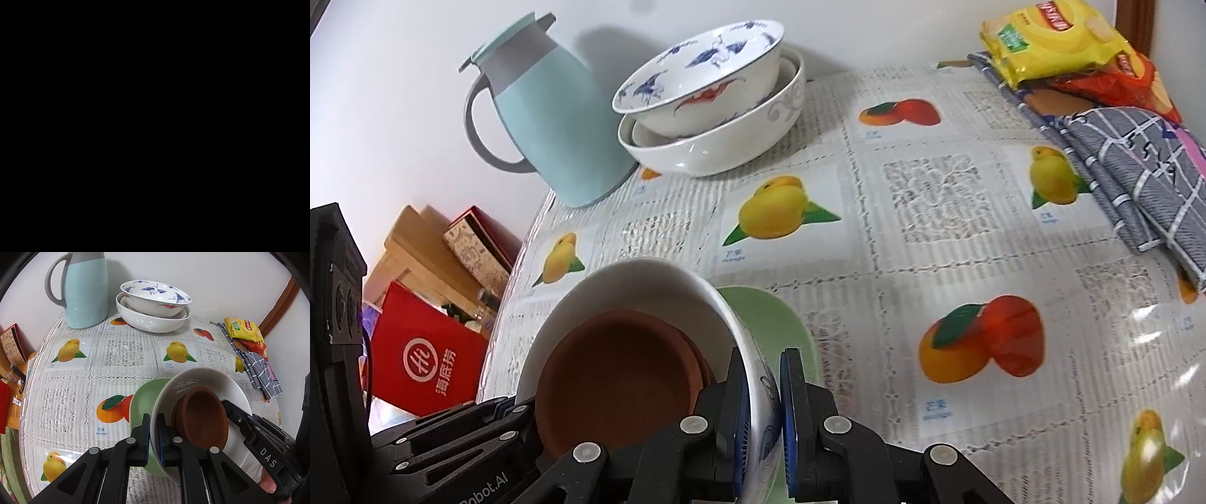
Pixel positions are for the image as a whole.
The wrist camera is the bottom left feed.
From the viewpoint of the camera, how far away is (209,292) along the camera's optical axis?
0.995ft

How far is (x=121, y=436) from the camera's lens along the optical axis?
0.17 m

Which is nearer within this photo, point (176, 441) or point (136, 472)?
point (176, 441)

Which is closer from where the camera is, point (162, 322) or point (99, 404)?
point (99, 404)

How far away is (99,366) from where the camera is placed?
8.06 inches

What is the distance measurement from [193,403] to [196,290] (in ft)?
1.38

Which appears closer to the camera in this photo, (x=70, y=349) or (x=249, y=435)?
(x=249, y=435)

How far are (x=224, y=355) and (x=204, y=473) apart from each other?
344 mm

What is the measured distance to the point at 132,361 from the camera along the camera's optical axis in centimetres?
22.5

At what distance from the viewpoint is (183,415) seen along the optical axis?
0.304ft

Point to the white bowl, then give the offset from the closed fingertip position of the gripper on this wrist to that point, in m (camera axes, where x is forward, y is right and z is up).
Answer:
[193, 376], offset (-0.010, 0.043, 0.046)

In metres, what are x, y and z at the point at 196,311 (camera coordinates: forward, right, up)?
(0.388, 0.177, 0.302)

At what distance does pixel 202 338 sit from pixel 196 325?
0.236ft

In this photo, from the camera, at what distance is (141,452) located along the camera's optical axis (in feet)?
0.23

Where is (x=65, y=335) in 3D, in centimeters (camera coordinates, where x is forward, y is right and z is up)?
(21.8, -22.0, 12.8)

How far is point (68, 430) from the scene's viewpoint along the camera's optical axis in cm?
14.6

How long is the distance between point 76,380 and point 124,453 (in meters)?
0.18

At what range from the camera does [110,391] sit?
191mm
